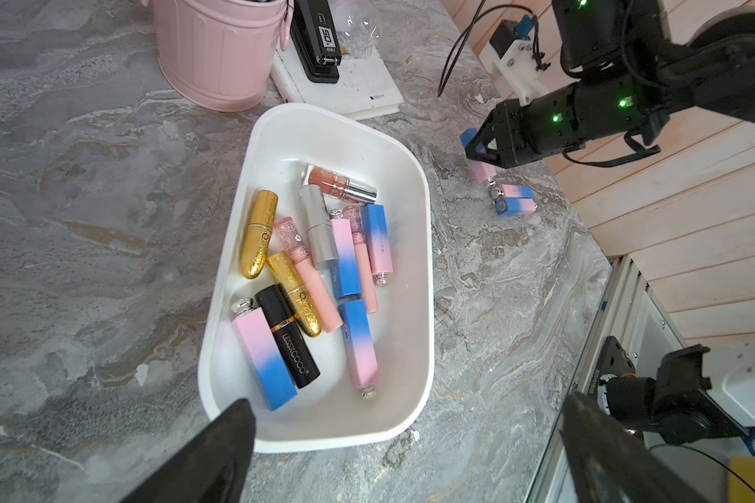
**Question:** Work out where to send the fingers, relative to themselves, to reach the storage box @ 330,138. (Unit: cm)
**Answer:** Estimate: 7.5cm left, 2.6cm up and 24.1cm forward.

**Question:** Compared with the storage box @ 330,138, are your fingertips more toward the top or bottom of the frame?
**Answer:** The fingertips are nearer the bottom of the frame than the storage box @ 330,138.

